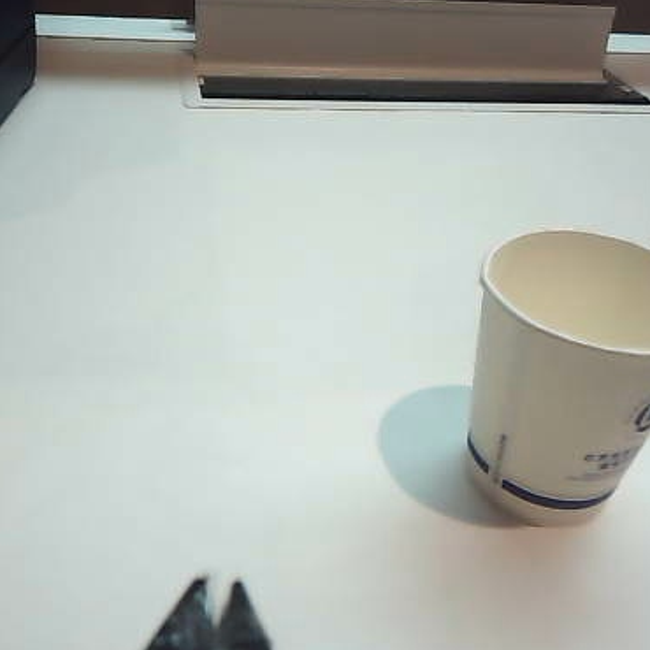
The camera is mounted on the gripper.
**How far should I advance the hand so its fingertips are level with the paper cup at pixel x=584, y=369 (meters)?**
around 0.130 m

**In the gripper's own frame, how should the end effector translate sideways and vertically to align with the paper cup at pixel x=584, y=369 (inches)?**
right 3.7 in, down 2.1 in

